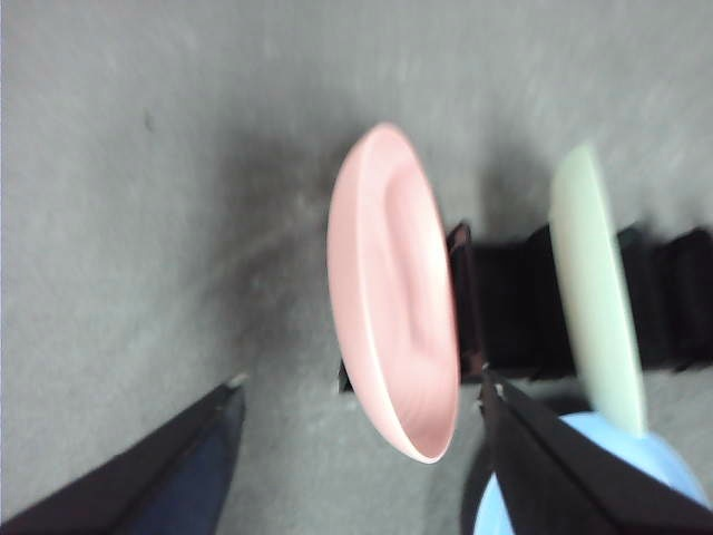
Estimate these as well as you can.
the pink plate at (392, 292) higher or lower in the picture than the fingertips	higher
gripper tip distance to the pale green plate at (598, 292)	7in
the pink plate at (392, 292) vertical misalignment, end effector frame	down by 3in
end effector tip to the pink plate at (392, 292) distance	10in
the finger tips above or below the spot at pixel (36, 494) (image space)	above
